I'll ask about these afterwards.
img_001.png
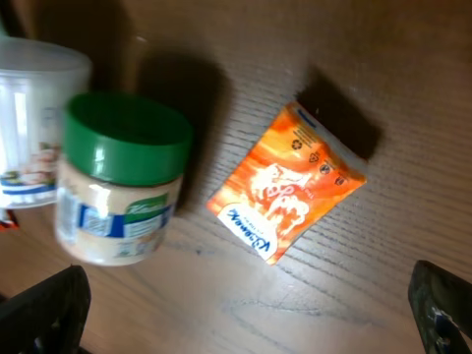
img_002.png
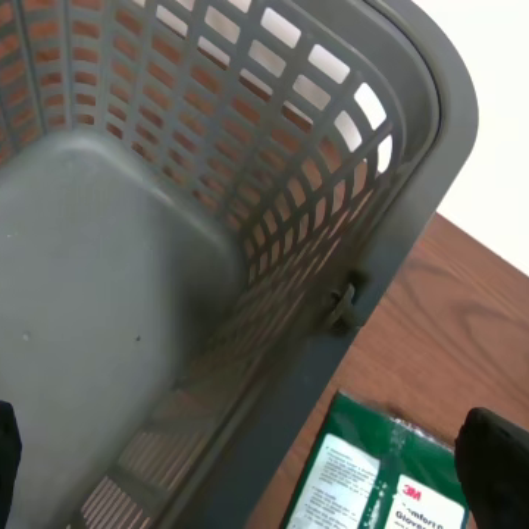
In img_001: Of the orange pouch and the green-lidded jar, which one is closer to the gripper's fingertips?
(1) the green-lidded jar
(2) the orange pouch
2
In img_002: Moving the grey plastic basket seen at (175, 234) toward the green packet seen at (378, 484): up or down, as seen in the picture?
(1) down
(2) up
1
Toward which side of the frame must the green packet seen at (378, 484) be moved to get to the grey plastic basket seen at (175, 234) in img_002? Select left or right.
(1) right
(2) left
2
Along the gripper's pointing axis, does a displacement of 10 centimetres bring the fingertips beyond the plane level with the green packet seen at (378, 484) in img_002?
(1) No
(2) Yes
1
